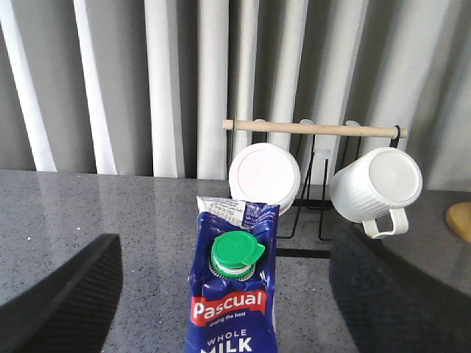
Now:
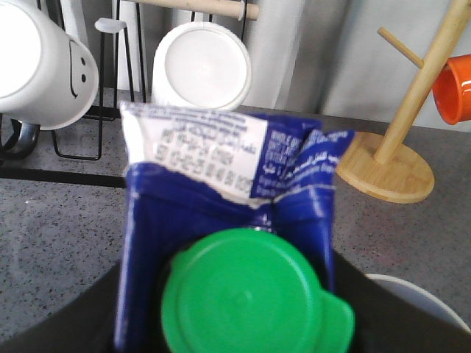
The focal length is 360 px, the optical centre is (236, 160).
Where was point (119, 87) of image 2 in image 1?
hidden
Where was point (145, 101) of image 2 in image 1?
hidden
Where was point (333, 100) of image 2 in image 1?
[434, 178]
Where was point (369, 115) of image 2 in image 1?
[465, 187]
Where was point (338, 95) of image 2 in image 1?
[438, 174]
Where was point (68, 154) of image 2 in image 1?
hidden
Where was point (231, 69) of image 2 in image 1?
[408, 174]
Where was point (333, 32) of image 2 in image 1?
[429, 129]
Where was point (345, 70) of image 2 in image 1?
[443, 155]
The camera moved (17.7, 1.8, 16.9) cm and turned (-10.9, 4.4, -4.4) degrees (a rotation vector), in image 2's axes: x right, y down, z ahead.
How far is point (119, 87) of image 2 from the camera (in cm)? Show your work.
In image 1: hidden, so can't triangulate
Estimated depth ≈ 49.3 cm
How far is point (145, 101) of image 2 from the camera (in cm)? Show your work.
In image 1: hidden, so can't triangulate
Estimated depth ≈ 47.7 cm
